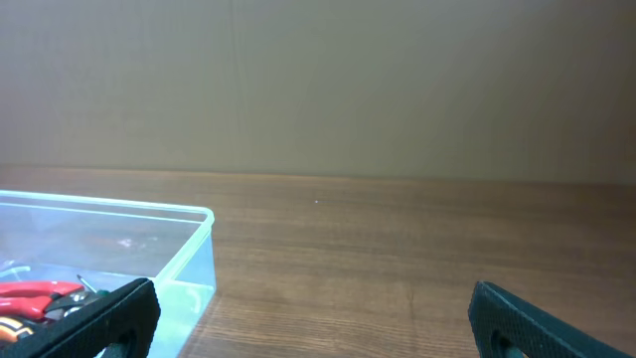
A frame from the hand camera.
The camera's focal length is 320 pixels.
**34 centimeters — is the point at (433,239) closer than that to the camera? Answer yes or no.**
no

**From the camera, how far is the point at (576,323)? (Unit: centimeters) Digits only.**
31.5

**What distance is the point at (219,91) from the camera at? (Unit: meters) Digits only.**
0.597

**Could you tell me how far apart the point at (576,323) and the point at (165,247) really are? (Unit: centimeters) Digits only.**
43.2

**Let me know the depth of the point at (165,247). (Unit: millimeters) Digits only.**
356

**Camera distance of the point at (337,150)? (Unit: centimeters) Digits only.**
62.2

